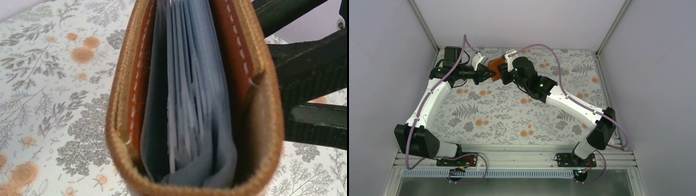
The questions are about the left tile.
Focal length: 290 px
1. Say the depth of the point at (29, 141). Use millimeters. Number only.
417
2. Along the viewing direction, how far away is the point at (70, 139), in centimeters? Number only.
43.2
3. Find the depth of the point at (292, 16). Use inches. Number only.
3.6
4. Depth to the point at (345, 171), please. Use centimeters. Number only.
49.6
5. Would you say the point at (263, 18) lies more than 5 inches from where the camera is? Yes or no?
no
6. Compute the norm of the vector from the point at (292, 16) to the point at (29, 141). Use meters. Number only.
0.412
